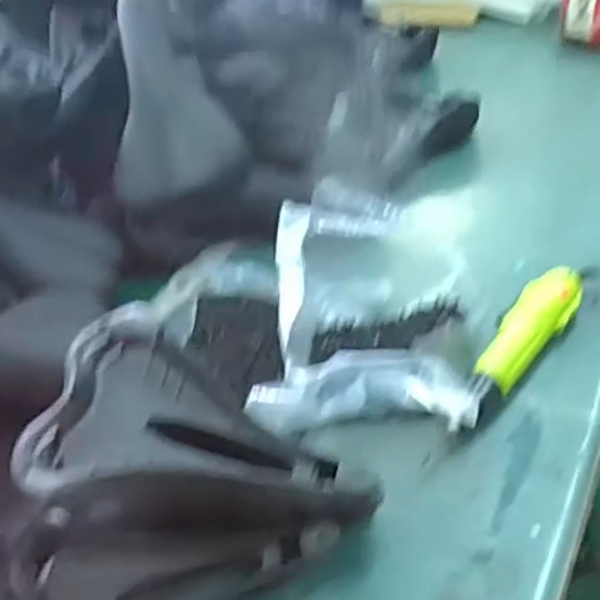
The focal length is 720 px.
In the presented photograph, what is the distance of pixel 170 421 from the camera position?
564mm

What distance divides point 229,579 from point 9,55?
62.2cm

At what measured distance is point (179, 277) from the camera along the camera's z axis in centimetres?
91.2

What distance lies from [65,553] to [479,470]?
0.348m

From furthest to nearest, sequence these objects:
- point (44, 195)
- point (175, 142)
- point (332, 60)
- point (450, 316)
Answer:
point (332, 60)
point (44, 195)
point (175, 142)
point (450, 316)

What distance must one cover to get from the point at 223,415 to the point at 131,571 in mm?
143

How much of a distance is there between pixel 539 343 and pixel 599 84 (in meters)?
0.686

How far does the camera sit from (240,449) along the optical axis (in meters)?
0.562

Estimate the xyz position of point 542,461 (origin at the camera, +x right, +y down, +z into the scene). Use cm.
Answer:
(22.0, 14.7, 61.7)

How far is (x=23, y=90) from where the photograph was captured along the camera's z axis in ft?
2.811

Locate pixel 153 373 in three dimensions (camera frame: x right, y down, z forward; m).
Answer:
(-0.111, 0.059, 0.573)

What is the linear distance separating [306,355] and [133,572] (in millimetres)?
262

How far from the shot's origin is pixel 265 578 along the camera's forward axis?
1.843 feet

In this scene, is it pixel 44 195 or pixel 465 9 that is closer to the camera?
pixel 44 195

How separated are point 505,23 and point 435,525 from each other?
3.421 feet

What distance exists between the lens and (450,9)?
132.4 cm

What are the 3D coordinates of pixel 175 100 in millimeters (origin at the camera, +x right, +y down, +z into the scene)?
(-134, -219, 865)

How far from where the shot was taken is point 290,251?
0.728m

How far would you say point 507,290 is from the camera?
2.596ft

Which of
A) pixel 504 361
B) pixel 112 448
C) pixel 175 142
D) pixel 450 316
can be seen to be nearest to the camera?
pixel 112 448

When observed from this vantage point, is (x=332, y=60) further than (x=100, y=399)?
Yes

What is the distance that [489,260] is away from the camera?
0.856 m

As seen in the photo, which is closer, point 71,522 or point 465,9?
point 71,522
